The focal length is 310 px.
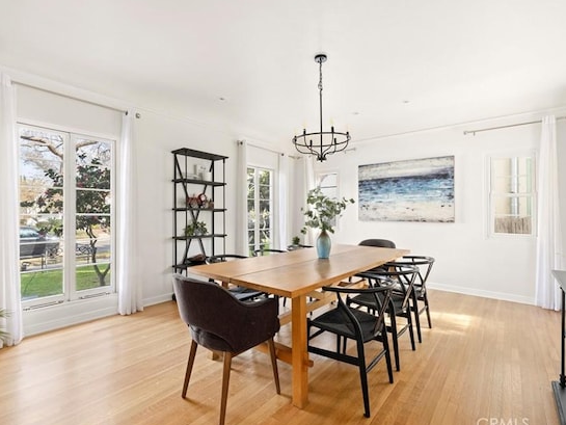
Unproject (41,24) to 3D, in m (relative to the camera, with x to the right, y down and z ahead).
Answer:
(-1.86, -1.45, 2.35)

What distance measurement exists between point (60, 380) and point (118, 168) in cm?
241

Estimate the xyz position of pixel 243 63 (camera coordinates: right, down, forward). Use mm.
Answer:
(-385, -1446, 2994)

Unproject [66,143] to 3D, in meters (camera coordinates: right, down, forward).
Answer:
(-2.44, -0.77, 3.45)

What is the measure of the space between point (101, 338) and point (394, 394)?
273 cm

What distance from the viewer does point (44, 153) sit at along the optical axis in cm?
330

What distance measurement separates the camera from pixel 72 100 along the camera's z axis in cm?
343

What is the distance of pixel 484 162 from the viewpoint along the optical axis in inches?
183

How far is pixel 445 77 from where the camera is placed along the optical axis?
129 inches

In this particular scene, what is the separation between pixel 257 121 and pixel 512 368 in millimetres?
4254

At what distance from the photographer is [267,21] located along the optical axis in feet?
7.64

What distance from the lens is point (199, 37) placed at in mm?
2546

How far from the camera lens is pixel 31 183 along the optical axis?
3201mm

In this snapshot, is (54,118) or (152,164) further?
(152,164)

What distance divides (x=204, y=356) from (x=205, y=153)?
2840 millimetres

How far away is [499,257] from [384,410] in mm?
3647

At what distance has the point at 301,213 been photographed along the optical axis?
6621 millimetres

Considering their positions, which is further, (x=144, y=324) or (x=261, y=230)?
(x=261, y=230)

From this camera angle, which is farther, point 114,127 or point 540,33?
point 114,127

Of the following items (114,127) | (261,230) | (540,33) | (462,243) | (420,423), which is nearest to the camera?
(420,423)

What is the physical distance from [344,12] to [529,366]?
310 centimetres

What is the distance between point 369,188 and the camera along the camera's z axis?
5693 millimetres

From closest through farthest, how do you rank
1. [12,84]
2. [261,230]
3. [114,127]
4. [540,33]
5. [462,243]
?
[540,33] < [12,84] < [114,127] < [462,243] < [261,230]
